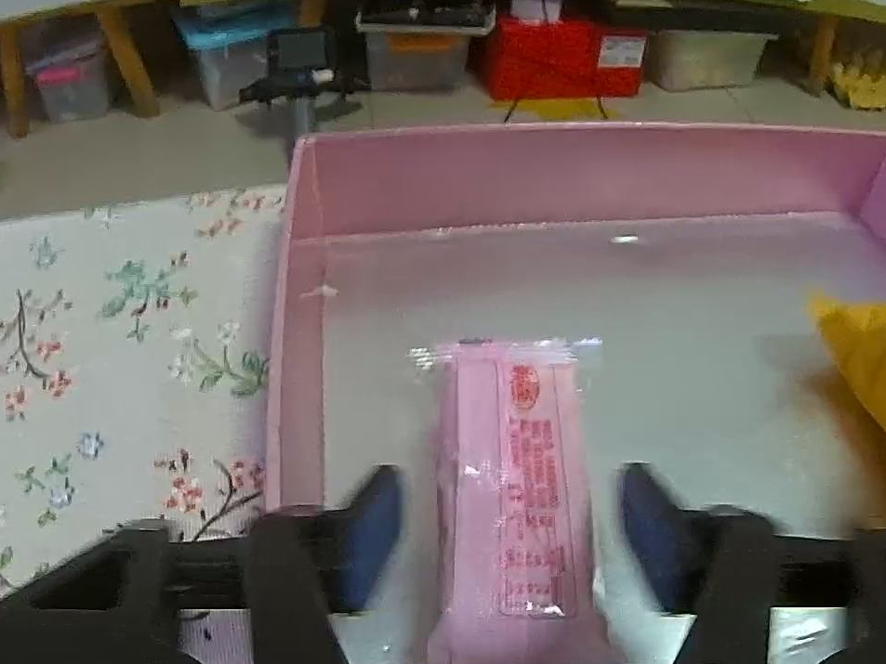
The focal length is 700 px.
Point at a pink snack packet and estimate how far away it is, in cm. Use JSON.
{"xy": [513, 483], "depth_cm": 15.7}
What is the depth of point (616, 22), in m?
0.916
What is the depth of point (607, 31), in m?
0.927
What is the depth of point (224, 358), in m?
0.210
